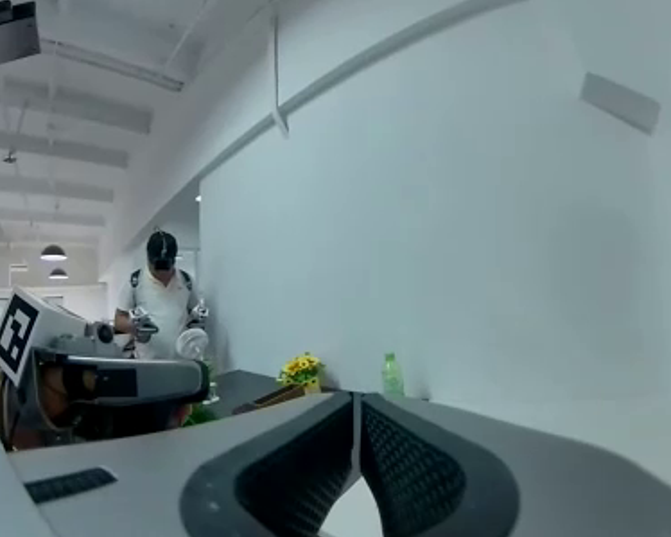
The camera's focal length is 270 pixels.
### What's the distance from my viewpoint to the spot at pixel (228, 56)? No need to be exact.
Approx. 124 cm.

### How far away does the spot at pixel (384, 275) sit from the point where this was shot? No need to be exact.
Approx. 75 cm.

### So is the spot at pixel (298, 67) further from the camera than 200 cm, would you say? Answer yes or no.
No.

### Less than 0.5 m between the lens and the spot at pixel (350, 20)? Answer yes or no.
No.

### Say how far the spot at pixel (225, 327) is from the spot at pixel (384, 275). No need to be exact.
Approx. 87 cm.

